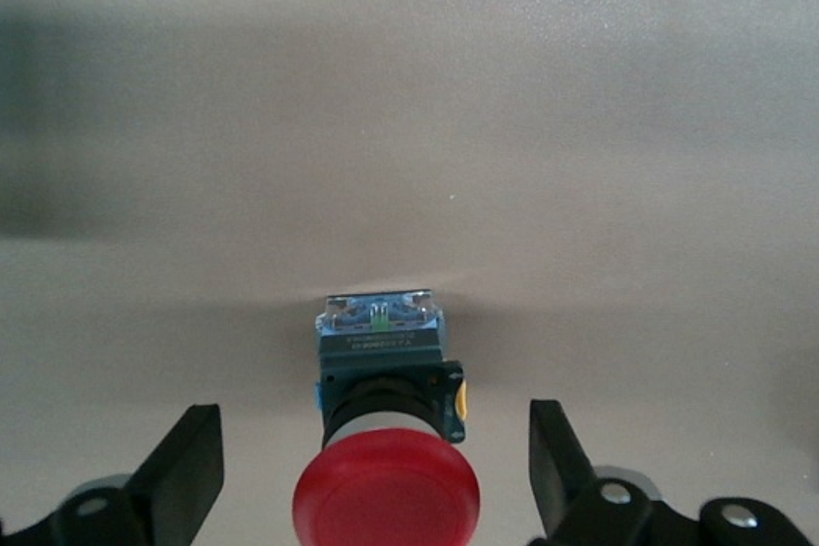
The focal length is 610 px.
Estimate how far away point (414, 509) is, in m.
0.120
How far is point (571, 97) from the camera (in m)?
0.176
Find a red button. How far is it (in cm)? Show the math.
Position in the image: (388, 496)
Edge pixels: (294, 495), (479, 495)
Size in the image = 479 − 294 = 185 px
True size ≈ 3.7 cm
Depth = focal length × true size / size in the image = 610 × 3.7 / 185 = 12.2 cm
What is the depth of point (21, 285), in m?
0.180
